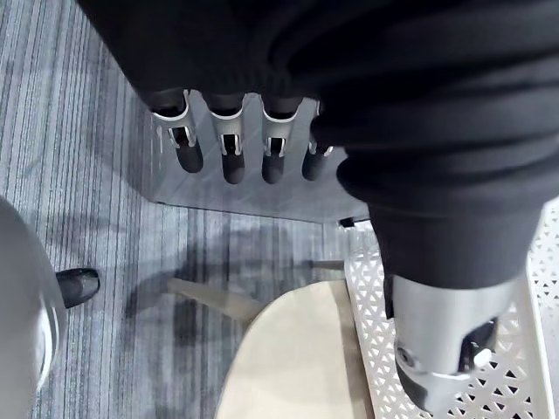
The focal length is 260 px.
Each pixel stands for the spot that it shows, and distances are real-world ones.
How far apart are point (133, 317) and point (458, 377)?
578 millimetres

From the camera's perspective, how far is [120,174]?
21.01 inches

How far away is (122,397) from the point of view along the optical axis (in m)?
0.494

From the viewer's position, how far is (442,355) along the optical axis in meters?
0.085

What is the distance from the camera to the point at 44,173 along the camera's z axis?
0.480 metres

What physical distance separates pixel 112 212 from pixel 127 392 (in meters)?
0.345

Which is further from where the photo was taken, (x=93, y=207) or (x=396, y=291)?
(x=93, y=207)

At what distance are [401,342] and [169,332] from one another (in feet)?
1.853

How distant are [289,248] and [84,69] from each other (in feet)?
1.936

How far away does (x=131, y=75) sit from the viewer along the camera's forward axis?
0.265 feet

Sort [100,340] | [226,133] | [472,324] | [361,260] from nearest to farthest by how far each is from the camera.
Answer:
[472,324], [226,133], [361,260], [100,340]

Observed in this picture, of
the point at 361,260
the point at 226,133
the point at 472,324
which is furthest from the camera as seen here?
the point at 361,260

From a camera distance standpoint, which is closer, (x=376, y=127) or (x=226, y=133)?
(x=376, y=127)

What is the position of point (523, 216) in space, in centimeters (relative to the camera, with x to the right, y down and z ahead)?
(4.9, 0.0, 5.4)

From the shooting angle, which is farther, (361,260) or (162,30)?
(361,260)

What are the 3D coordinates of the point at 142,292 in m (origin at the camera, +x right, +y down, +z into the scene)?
(-0.289, 0.152, 0.530)

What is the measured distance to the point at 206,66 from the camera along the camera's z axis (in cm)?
7.1

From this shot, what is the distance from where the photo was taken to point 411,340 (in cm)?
8.8

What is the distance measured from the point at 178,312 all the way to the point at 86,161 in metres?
0.351

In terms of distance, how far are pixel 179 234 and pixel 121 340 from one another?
0.225 metres

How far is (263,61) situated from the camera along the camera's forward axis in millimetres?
63

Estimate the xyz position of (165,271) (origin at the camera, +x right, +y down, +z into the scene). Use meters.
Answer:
(-0.254, 0.114, 0.553)

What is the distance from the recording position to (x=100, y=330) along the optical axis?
0.491 meters
